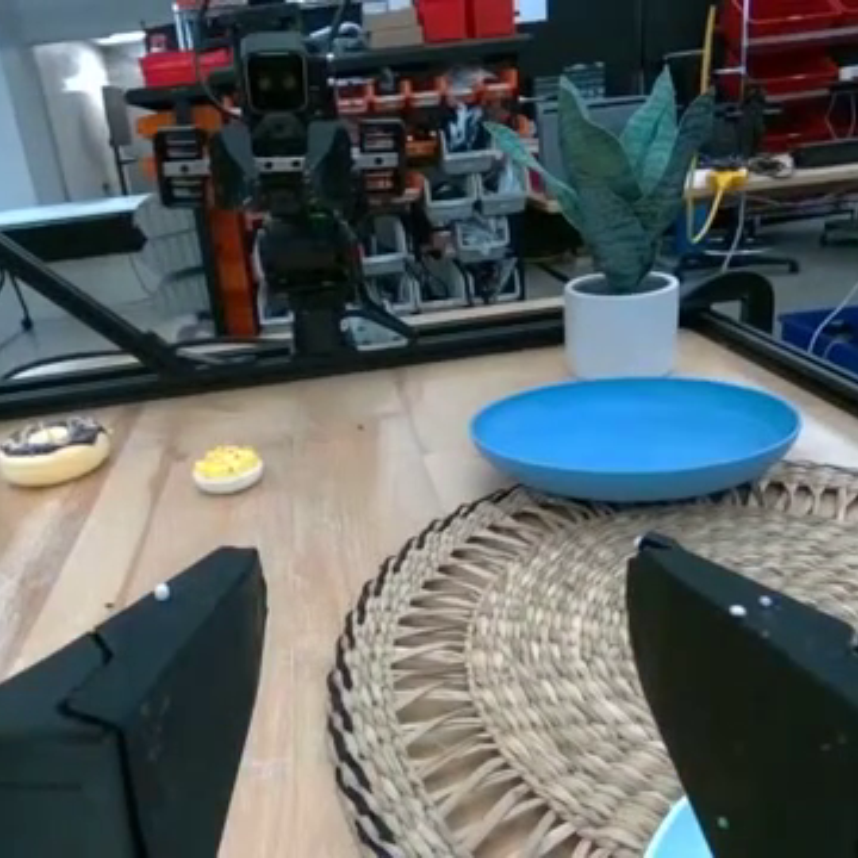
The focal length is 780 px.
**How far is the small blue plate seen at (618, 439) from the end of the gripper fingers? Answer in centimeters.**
43.5

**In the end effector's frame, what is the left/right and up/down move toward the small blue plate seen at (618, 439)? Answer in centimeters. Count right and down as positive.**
(15.4, 12.9)

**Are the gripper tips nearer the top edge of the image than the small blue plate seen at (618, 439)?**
no

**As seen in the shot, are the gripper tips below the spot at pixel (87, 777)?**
no

